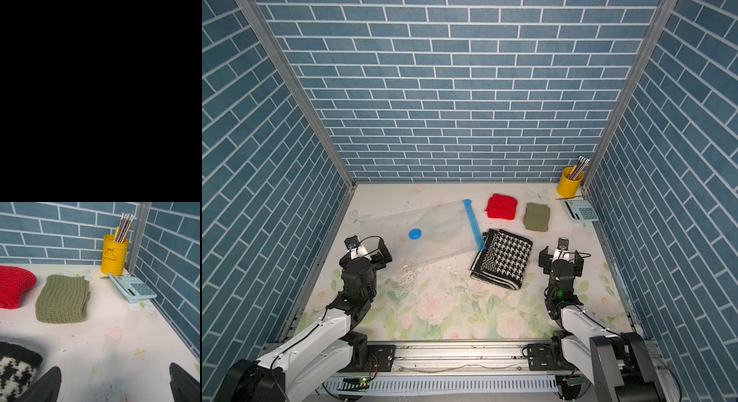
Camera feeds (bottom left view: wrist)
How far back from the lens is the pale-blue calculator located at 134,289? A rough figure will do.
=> 0.37 meters
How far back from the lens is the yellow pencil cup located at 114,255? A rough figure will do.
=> 0.40 meters
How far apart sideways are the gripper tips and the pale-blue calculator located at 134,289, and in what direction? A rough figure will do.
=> right 0.07 meters
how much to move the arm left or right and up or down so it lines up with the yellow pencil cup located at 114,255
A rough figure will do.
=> right 0.01 meters, up 0.05 meters
